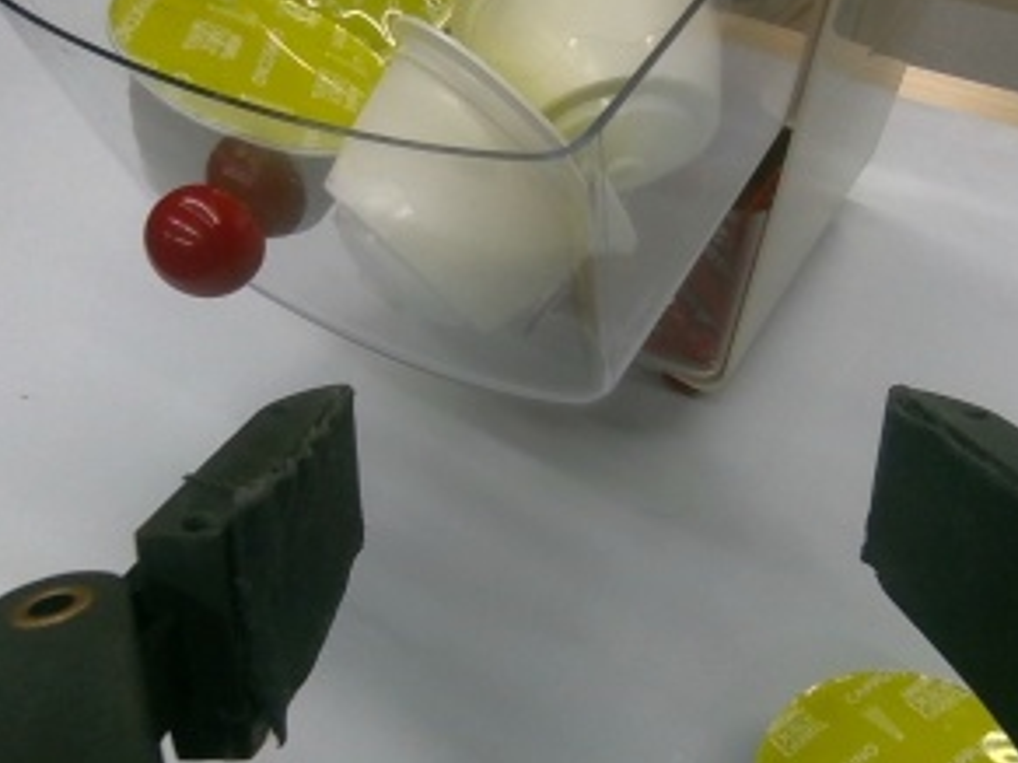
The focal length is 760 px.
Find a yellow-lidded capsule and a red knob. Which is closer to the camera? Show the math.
Yellow-lidded capsule: at (904, 740), depth: about 14.3 cm
Red knob: at (201, 236), depth: about 11.1 cm
Compare the depths: 11.1 < 14.3
Closer to the camera: red knob
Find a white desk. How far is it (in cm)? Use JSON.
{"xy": [15, 393], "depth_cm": 24.2}
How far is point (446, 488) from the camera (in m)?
0.222
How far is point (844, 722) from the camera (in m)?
0.150
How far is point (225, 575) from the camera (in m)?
0.064
